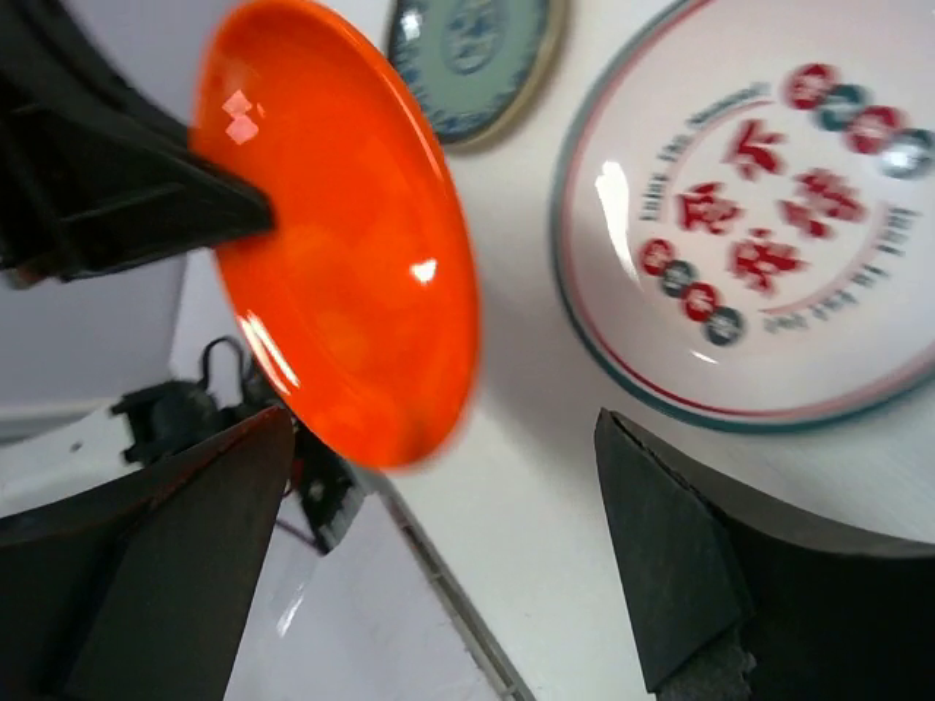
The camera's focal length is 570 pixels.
the teal plate at (475, 44) depth along approach from the gripper tips - 32.2cm
gripper lateral delta to the teal plate at (475, 44) - Right: 0.9cm
